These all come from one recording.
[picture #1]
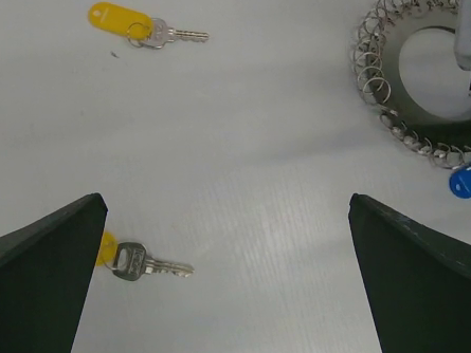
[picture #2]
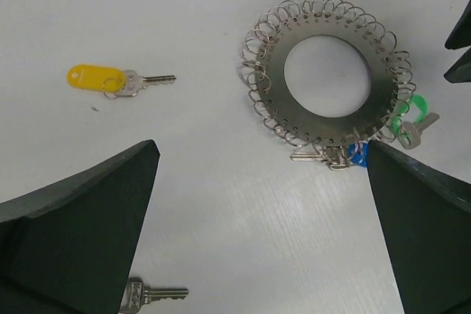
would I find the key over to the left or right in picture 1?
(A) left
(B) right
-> (A)
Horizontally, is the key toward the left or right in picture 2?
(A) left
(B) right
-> (A)
